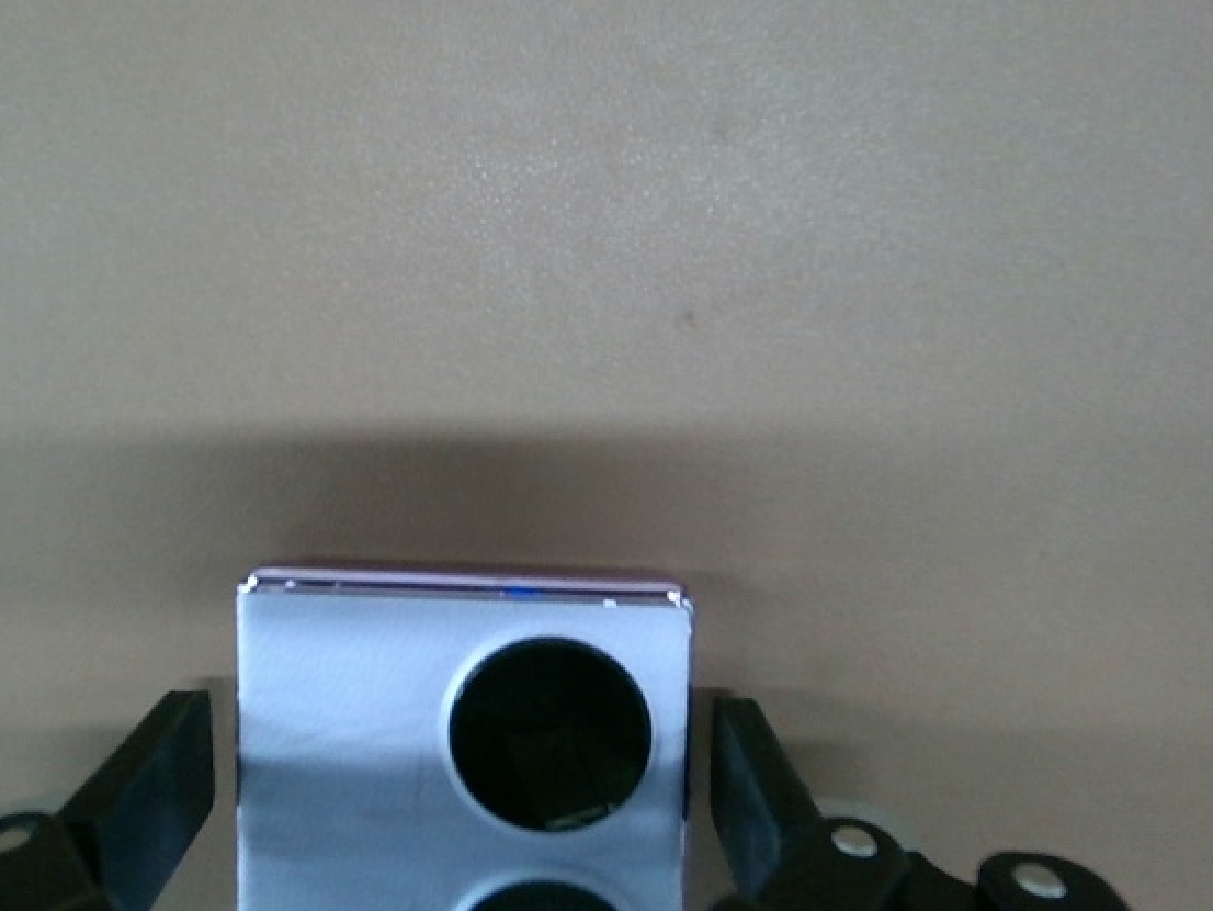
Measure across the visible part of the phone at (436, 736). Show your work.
Actual span ≈ 7.1 cm
Endpoints: (240, 736), (685, 736)
Span in the image = 685 - 240 = 445 px
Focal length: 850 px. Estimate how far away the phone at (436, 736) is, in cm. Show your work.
Distance from the camera = focal length × actual span / span in the image = 850 × 7.1 / 445 = 13.6 cm
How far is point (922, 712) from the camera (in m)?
0.15
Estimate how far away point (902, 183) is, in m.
0.14
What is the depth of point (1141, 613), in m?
0.14
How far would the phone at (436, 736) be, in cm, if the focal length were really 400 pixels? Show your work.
Distance from the camera = focal length × actual span / span in the image = 400 × 7.1 / 445 = 6.4 cm
